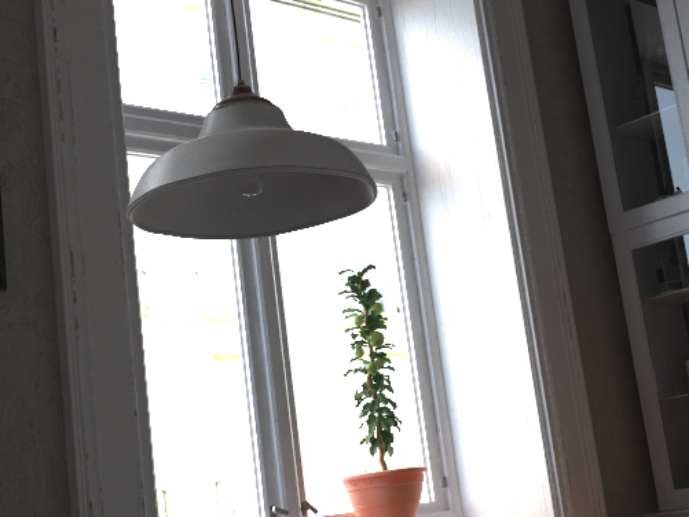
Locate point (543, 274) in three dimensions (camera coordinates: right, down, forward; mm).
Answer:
(620, 49, 3758)

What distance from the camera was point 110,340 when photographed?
2.69 meters

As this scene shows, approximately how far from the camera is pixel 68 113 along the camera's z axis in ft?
9.04

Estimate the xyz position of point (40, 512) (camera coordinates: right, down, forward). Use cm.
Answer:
(-62, 52, 252)

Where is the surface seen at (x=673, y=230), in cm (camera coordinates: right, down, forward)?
(104, -9, 381)

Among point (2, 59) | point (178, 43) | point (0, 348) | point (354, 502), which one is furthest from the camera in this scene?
point (178, 43)

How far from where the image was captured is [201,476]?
7.52m

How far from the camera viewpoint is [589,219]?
4.04m

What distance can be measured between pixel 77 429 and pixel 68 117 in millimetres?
698

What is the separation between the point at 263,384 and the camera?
3470 millimetres

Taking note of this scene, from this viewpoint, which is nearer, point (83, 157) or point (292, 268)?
point (83, 157)

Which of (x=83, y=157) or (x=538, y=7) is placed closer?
(x=83, y=157)

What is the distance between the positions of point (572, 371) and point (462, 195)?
2.16 feet

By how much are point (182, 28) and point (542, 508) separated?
18.0ft

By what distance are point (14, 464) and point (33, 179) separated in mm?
617

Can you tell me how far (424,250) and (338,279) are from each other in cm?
468

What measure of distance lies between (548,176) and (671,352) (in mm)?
681

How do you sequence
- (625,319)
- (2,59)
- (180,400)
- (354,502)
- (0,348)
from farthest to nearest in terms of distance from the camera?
(180,400), (625,319), (354,502), (2,59), (0,348)

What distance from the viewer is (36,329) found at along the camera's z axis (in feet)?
8.55

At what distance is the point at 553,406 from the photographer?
3.64 meters

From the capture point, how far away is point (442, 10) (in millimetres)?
4006

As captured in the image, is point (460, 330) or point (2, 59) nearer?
point (2, 59)

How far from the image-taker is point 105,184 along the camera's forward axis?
2.77 m
